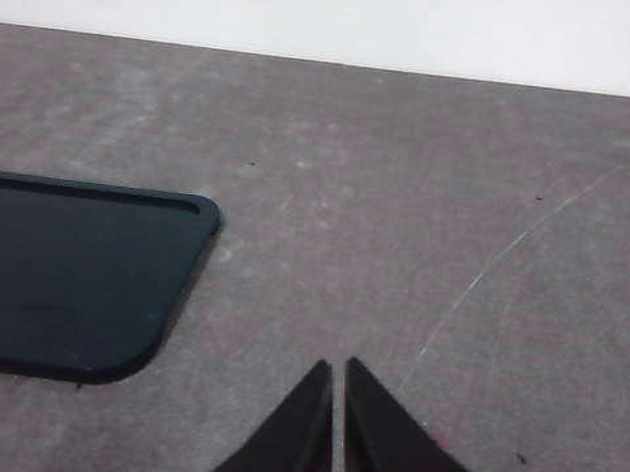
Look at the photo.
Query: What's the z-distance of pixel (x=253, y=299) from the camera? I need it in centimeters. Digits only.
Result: 32.5
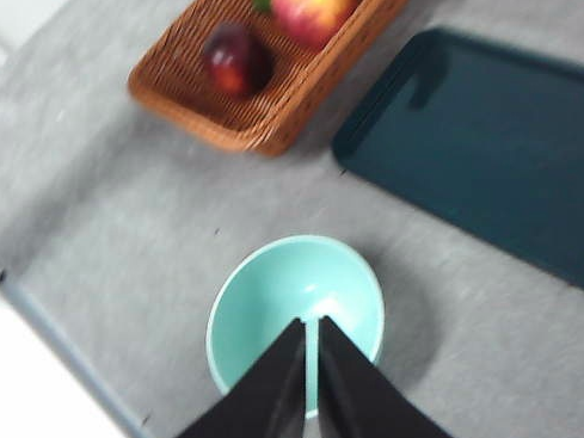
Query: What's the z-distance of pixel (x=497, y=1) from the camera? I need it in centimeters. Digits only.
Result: 47.7
